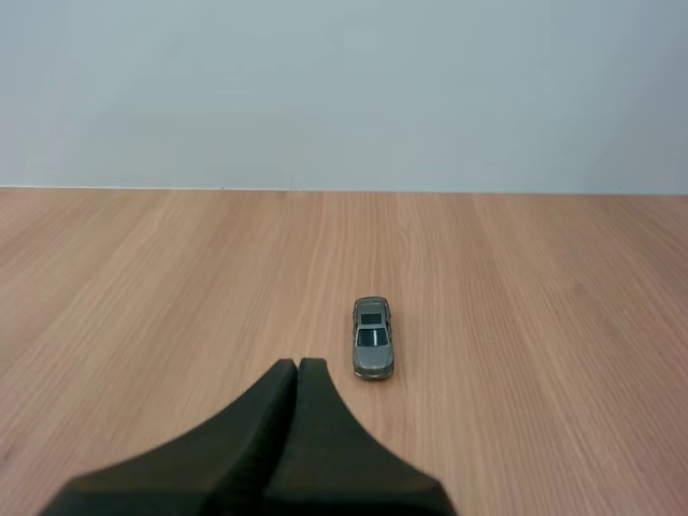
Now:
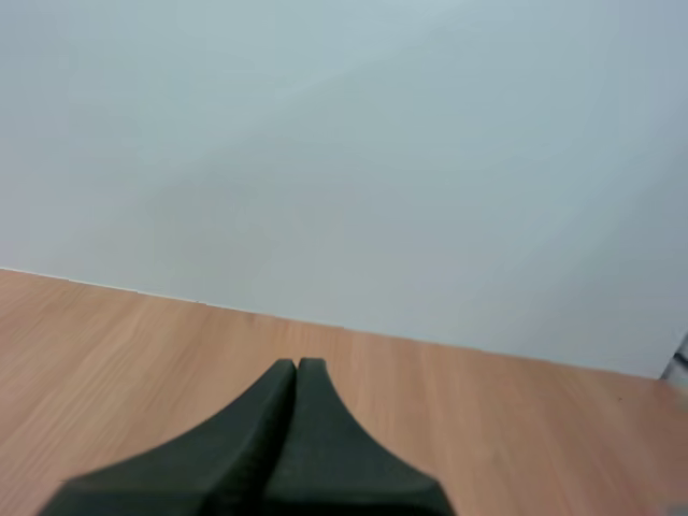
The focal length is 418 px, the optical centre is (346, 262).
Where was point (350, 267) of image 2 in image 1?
[382, 115]
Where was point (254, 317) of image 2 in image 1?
[285, 194]
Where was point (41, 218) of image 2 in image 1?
[40, 122]
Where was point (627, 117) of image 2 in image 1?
out of view
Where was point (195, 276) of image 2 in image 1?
[214, 160]
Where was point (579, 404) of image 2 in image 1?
[671, 230]
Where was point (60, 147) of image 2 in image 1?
[31, 26]
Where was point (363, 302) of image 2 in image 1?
[402, 157]
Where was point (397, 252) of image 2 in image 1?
[433, 85]
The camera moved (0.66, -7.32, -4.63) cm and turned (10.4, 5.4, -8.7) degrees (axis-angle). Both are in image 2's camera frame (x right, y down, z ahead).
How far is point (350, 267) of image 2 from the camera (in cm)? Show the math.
In image 1: (382, 115)
Lens distortion: small
Without the rotation = (382, 115) rotated by (-10.4, -5.4, 8.7) degrees = (357, 200)
Disparity in y = 200 - 267 = -67 px
Pixels from centre = 200 - 262 = -62 px
Depth = (focal length · move down - pixels from centre · move ahead) / disparity = (418 · (-7.32) - (-62) · (-4.63)) / (-67) = (-3059.76 - 287.06) / (-67) = -3346.82 / (-67) = 50.0 cm
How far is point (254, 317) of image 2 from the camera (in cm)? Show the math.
In image 1: (285, 194)
Lens distortion: small
Without the rotation = (285, 194) rotated by (-10.4, -5.4, 8.7) degrees = (251, 258)
Disparity in y = 258 - 317 = -59 px
Pixels from centre = 258 - 262 = -4 px
Depth = (focal length · move down - pixels from centre · move ahead) / disparity = (418 · (-7.32) - (-4) · (-4.63)) / (-59) = (-3059.76 - 18.52) / (-59) = -3078.28 / (-59) = 52.2 cm
